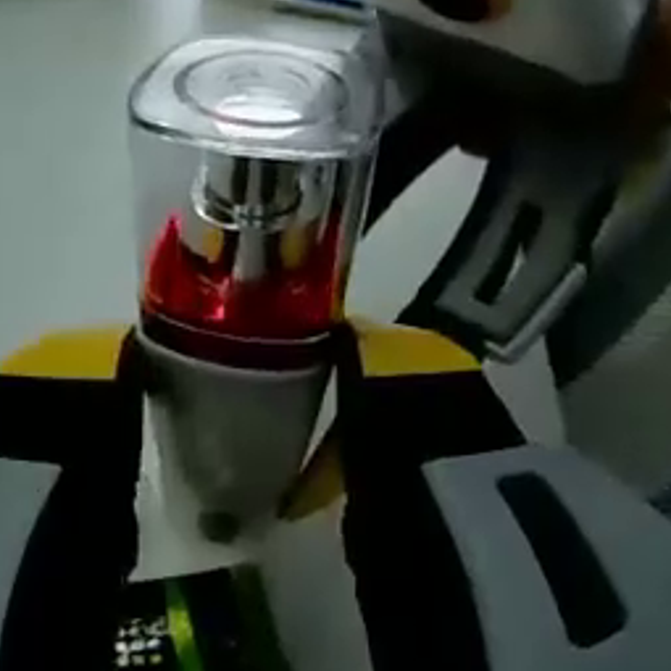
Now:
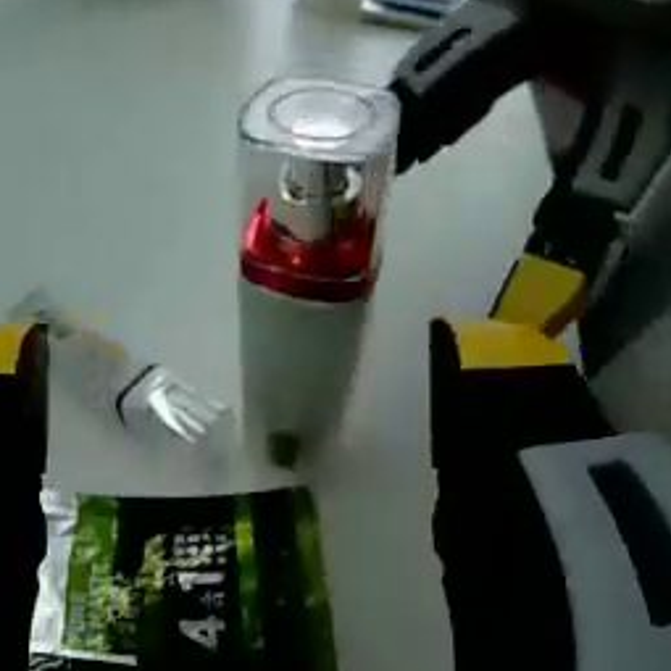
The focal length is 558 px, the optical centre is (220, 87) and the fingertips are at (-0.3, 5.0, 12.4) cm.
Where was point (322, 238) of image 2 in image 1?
[260, 277]
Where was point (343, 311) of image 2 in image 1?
[297, 379]
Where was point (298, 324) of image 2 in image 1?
[232, 385]
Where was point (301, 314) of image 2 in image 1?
[235, 385]
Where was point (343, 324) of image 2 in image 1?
[297, 392]
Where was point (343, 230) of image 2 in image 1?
[293, 268]
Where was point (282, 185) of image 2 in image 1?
[199, 199]
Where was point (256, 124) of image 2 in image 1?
[158, 105]
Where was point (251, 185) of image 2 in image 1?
[152, 197]
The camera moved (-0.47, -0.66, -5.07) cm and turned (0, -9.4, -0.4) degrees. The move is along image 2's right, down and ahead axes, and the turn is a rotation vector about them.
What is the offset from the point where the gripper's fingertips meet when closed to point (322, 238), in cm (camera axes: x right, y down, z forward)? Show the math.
Same point in image 1: (260, 277)
Lens distortion: small
With the camera's turn undone = (260, 277) rotated by (0, 9.4, 0.4) degrees = (353, 282)
Disparity in y = 282 - 238 = 44 px
Pixels from centre = 282 - 87 = 195 px
Depth = (focal length · move down - pixels from centre · move ahead) / disparity = (558 · (-0.66) - 195 · (-5.07)) / 44 = (-368.28 - (-988.65)) / 44 = 620.37 / 44 = 14.1 cm
Right of the camera ≈ 2.7 cm
Down from the camera ≈ 4.0 cm
Offset = (right, down, depth) - fingertips = (2.7, 4.0, 14.1) - (-0.3, 5.0, 12.4) = (3.0, -1.0, 1.7) cm
If I closed now, would that point be between the fingertips? no
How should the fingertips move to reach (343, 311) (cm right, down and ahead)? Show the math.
Same point in image 1: (297, 379)
Lens distortion: noticeable, but triangulation still works here
With the camera's turn undone = (297, 379) rotated by (0, 9.4, 0.4) degrees = (391, 391)
Disparity in y = 391 - 311 = 80 px
Pixels from centre = 391 - 87 = 304 px
Depth = (focal length · move down - pixels from centre · move ahead) / disparity = (558 · (-0.66) - 304 · (-5.07)) / 80 = (-368.28 - (-1541.28)) / 80 = 1173 / 80 = 14.7 cm
Right of the camera ≈ 3.5 cm
Down from the camera ≈ 6.3 cm
Offset = (right, down, depth) - fingertips = (3.5, 6.3, 14.7) - (-0.3, 5.0, 12.4) = (3.8, 1.3, 2.3) cm
If I closed now, would that point be between the fingertips? no
